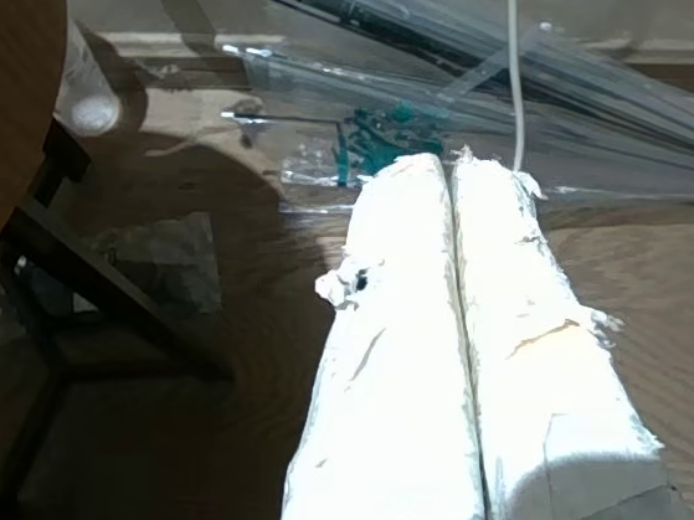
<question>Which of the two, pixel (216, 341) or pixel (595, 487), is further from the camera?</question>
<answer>pixel (216, 341)</answer>
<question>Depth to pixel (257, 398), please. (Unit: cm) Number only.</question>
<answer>73.0</answer>
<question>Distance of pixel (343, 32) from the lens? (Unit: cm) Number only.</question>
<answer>71.0</answer>
